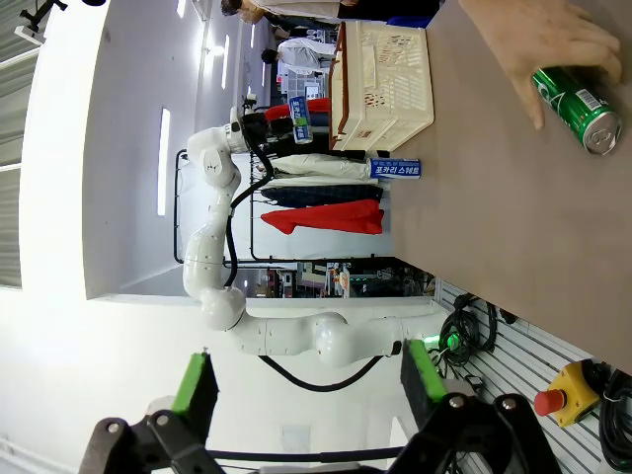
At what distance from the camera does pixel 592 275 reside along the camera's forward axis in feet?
0.958

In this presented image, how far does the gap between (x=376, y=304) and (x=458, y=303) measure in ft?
4.178

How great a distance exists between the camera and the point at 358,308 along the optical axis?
206.0 cm

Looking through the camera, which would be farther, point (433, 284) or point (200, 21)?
point (200, 21)

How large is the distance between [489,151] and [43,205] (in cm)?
256.3

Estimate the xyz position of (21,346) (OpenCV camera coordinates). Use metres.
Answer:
(-2.275, 0.773, 1.966)

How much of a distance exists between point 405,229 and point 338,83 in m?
0.496

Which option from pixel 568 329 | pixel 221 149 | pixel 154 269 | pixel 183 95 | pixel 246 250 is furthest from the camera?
pixel 183 95

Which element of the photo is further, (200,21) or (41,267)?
(200,21)

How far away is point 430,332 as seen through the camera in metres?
0.959

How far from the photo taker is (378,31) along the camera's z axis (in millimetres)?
709

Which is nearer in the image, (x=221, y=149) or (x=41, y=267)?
(x=221, y=149)

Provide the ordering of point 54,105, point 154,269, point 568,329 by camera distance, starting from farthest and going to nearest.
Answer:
1. point 154,269
2. point 54,105
3. point 568,329

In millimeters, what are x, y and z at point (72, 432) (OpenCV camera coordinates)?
(-1897, 1451, 2013)

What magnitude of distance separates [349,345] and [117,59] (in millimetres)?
2645

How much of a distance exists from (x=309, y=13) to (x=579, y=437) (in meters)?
2.932

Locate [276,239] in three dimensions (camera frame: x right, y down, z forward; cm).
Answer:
(-29.3, -5.0, 266.6)

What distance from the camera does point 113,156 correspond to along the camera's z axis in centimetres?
233.2

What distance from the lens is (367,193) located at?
2.165 m

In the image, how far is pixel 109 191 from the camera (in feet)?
7.616

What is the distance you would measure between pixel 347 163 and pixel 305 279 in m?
2.480

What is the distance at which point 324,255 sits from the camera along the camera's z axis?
271.7 cm

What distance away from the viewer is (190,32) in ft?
11.731
